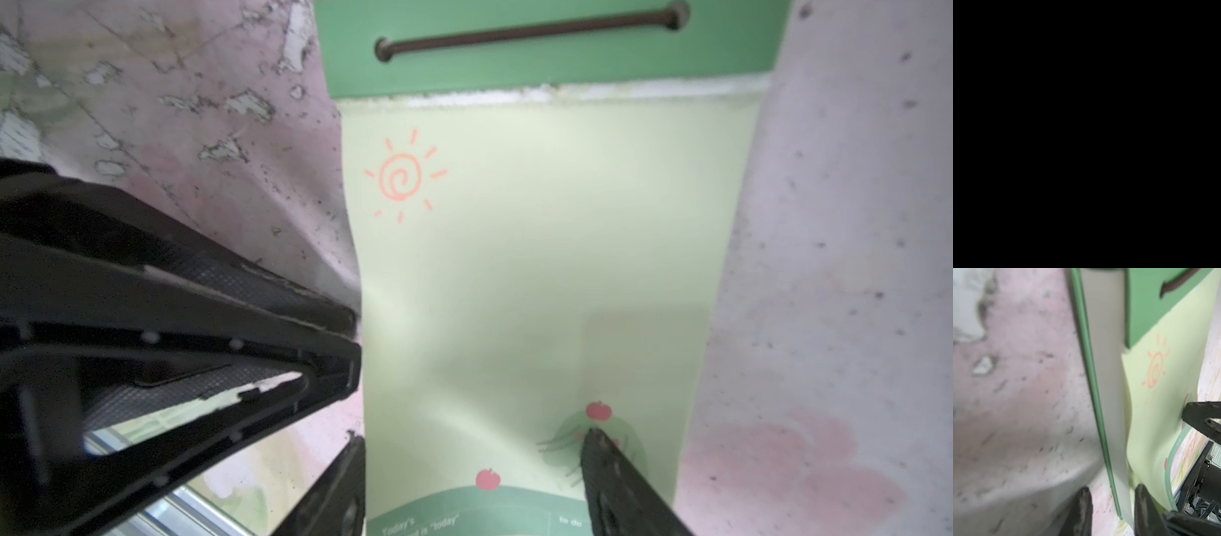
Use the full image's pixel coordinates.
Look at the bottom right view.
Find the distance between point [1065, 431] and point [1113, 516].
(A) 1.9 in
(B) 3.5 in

(B) 3.5 in

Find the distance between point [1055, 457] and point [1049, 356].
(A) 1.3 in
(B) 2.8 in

(A) 1.3 in

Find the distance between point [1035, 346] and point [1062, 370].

0.5 in

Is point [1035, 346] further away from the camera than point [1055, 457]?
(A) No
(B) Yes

(A) No

